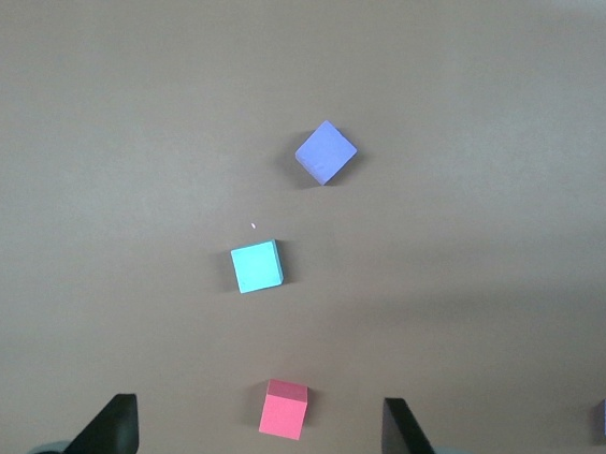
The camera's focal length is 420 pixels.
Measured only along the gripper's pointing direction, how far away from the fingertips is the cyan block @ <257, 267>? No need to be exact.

Roughly 42 centimetres

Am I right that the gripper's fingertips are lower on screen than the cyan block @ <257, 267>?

Yes

